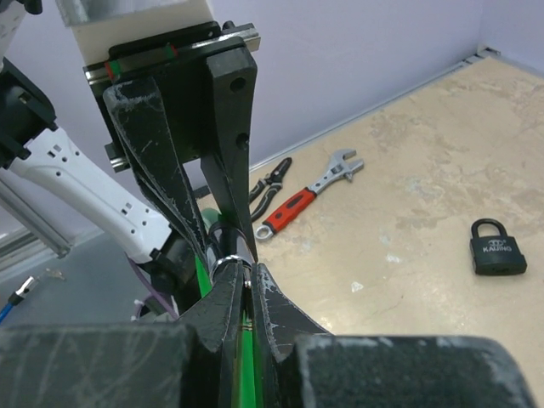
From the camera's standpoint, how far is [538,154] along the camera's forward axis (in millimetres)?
604

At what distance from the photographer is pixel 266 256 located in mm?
616

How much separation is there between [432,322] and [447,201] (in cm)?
20.8

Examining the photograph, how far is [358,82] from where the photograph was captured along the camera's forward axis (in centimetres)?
81.1

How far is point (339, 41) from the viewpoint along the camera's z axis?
736 mm

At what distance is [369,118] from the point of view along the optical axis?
781 mm

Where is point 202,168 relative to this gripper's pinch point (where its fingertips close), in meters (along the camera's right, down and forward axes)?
(-0.031, -0.049, 0.070)

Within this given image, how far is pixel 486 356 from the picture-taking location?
0.033m

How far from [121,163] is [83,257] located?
60.9cm

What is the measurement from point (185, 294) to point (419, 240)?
1.165ft

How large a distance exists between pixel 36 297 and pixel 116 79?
714mm

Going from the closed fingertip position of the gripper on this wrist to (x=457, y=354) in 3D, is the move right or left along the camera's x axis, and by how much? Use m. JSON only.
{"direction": "right", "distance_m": 0.026}

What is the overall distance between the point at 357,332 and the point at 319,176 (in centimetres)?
31.1

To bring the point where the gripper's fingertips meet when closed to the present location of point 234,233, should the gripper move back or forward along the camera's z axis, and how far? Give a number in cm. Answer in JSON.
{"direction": "forward", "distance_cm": 4.7}

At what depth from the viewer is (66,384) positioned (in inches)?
1.15

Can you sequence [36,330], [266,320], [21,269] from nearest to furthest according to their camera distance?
1. [36,330]
2. [266,320]
3. [21,269]

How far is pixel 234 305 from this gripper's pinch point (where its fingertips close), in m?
0.053

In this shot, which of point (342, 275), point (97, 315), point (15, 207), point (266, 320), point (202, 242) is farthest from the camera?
point (15, 207)

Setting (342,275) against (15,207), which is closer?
(342,275)

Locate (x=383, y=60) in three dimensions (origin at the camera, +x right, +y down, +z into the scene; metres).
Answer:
(0.237, -0.305, 0.801)

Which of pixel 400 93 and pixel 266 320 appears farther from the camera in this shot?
pixel 400 93

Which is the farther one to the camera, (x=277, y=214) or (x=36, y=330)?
(x=277, y=214)

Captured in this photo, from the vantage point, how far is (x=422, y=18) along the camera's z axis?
77.2 centimetres

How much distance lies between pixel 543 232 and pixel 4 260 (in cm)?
102.2

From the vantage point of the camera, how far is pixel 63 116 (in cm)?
62.1

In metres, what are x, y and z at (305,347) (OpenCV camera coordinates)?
(0.003, 0.013, 0.033)

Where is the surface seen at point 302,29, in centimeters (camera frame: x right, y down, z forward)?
(5.5, -32.6, 69.3)
